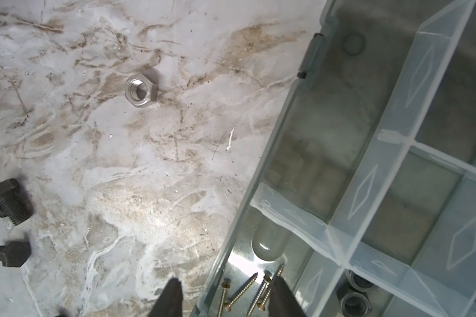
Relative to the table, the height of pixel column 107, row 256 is 0.0 in.
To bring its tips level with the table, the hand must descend 4.9 in.
